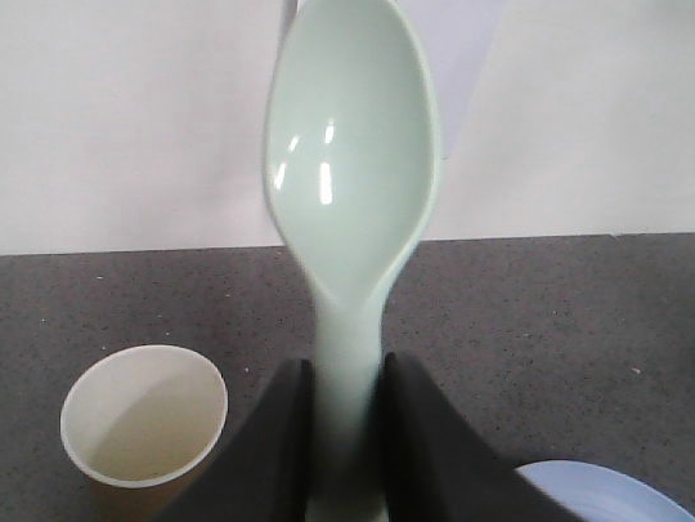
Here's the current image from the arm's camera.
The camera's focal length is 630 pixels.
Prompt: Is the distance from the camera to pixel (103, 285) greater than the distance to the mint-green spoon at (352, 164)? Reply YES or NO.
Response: YES

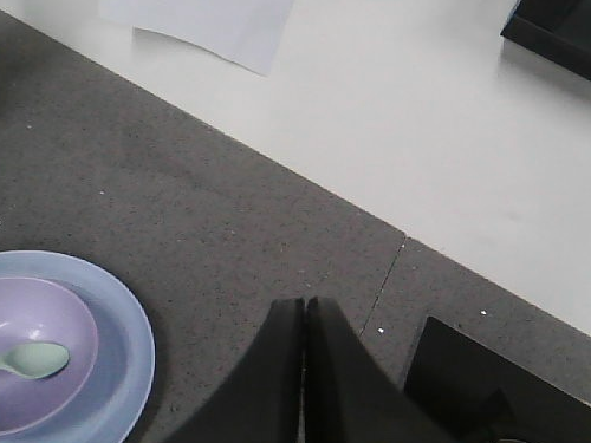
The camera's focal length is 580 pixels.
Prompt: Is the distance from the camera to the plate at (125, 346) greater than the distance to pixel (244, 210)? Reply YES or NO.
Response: NO

